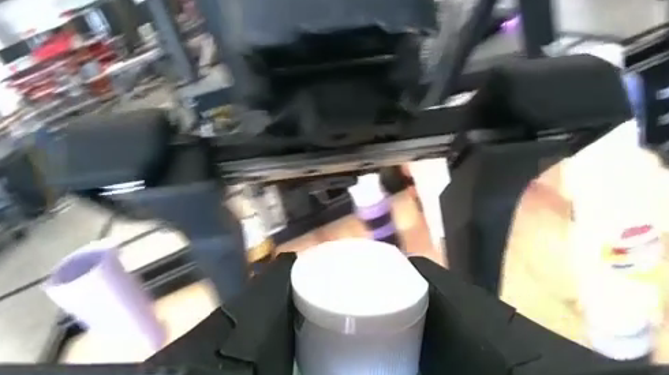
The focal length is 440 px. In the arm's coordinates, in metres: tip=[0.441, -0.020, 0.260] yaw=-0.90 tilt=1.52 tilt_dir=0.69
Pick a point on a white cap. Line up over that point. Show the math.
White cap: pixel (317, 336)
Where the gripper would land: (353, 273)
Offset right in the picture ≈ -0.006 m
Offset up in the picture ≈ -0.027 m
Picture right, in the arm's axes = (cos(yaw), sin(yaw)) = (cos(-0.90), sin(-0.90)) = (0.622, -0.783)
Picture up, in the arm's axes = (-sin(yaw), cos(yaw)) = (0.783, 0.622)
Move = offset right × picture right + offset up × picture up = -0.006 × (0.622, -0.783) + (-0.027) × (0.783, 0.622) = (-0.025, -0.012) m
Target = tip + move = (0.441, -0.020) + (-0.025, -0.012) = (0.416, -0.032) m
Distance to move = √((-0.025)² + (-0.012)²) = 0.028 m
Lined up before moving (within 0.02 m)? 0.028 ≥ 0.02, so no
